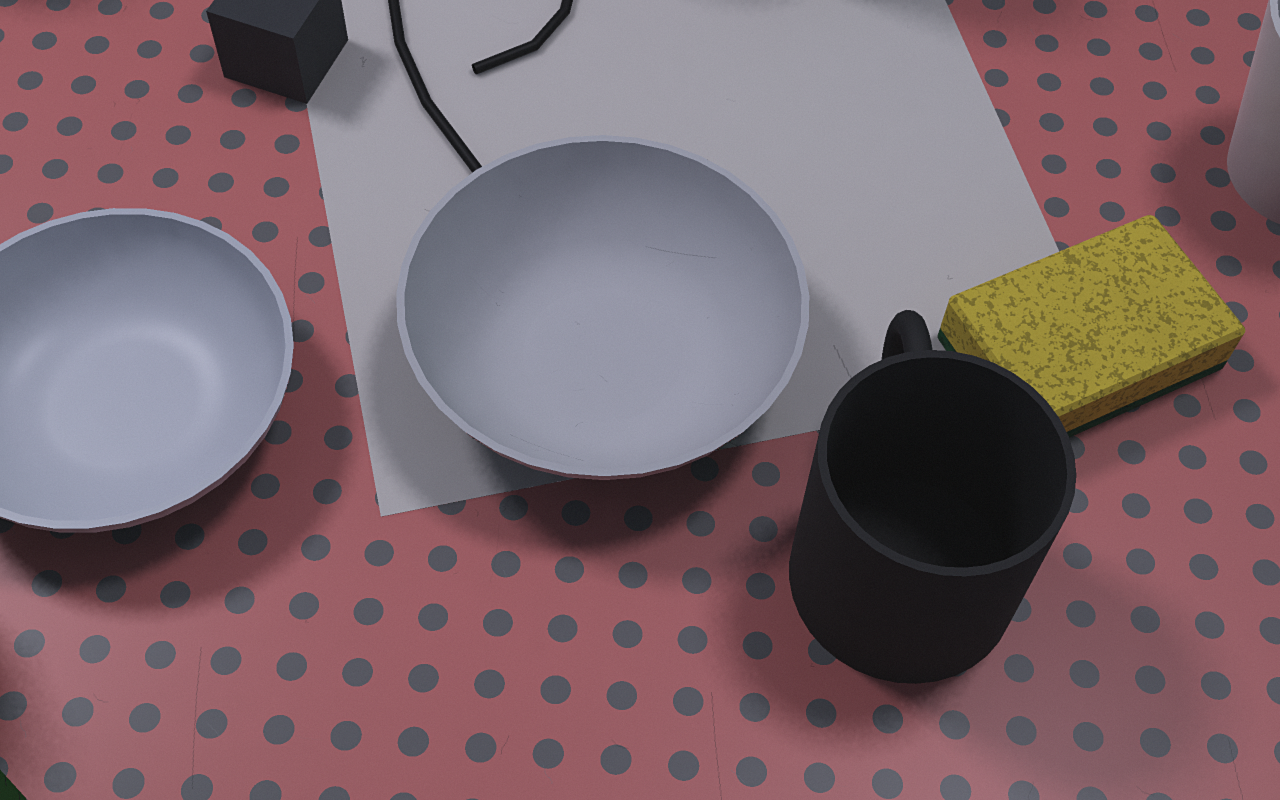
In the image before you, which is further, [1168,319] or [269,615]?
[1168,319]

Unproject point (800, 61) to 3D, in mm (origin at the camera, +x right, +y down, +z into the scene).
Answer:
(73, -153, 756)

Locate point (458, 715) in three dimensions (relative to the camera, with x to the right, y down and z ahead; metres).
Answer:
(-0.064, 0.112, 0.591)

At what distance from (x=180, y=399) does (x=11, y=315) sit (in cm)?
7.5

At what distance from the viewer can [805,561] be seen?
587mm

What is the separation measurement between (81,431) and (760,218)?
0.903 feet

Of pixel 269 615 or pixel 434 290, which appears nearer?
pixel 269 615

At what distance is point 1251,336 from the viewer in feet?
2.247

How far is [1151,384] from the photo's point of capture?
2.134 feet

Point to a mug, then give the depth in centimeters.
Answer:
[928,498], 63.7 centimeters

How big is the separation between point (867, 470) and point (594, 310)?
0.130m

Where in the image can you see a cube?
(278, 42)

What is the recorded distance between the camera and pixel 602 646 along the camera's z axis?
0.606m

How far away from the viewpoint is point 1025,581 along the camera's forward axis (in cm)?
55.3

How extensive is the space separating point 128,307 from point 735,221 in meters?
0.245

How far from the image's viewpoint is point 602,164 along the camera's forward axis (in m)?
0.677

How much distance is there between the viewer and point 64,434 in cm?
64.1

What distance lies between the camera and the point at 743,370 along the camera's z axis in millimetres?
650
